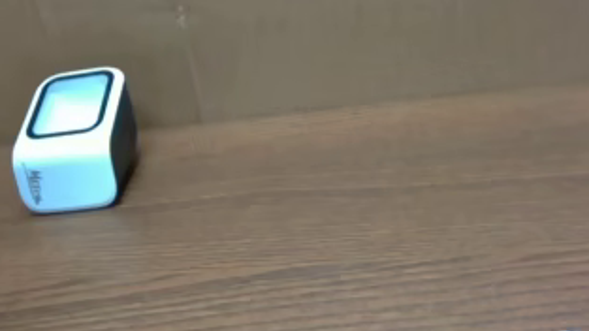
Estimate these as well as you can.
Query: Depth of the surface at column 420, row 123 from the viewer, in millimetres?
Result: 570 millimetres
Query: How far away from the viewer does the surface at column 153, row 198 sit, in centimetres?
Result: 52.0 centimetres
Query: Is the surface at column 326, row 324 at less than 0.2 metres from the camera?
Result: No
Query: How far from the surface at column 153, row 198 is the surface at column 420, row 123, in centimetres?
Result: 25.1 centimetres
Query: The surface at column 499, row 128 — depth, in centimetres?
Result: 54.0 centimetres
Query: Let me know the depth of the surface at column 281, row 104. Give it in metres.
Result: 0.635 metres
